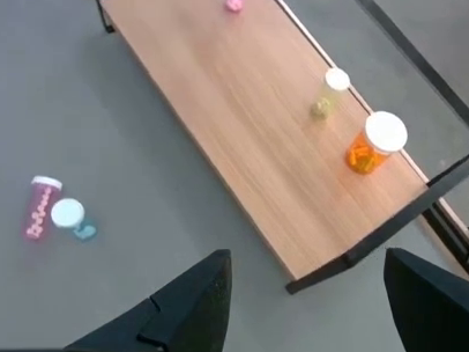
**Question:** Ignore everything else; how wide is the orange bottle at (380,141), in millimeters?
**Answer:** 36 mm.

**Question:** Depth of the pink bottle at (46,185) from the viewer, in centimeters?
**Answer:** 38.5 cm.

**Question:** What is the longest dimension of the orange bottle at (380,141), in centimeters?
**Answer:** 7.5 cm.

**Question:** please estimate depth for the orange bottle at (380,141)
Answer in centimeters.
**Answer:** 36.6 cm.

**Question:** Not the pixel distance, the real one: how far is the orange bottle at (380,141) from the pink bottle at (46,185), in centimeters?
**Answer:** 34.0 cm.

